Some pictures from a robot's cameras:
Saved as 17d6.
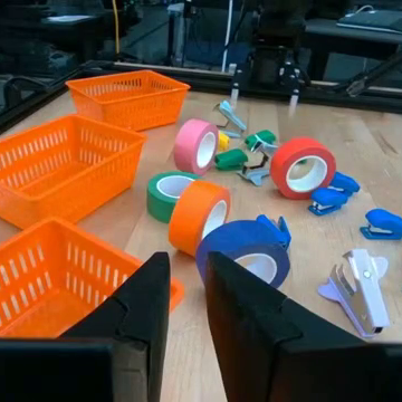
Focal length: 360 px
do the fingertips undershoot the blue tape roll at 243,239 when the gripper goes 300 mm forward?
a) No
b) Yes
a
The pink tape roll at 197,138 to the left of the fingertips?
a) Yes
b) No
b
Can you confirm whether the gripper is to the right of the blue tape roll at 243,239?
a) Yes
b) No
b
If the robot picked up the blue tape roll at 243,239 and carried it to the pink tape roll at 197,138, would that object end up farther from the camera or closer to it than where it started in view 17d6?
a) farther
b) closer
a
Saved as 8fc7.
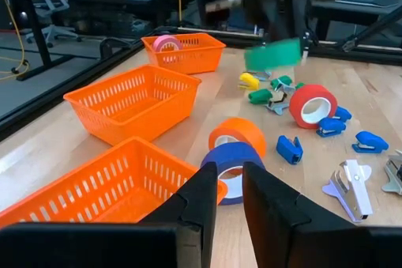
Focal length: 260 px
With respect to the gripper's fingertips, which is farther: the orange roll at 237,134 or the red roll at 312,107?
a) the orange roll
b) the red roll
b
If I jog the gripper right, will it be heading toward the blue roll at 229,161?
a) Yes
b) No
a
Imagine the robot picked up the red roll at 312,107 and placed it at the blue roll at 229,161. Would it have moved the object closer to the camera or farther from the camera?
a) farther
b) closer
b
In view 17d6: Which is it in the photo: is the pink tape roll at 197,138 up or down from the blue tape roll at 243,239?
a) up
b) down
a
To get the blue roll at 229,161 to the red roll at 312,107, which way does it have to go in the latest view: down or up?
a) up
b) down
a
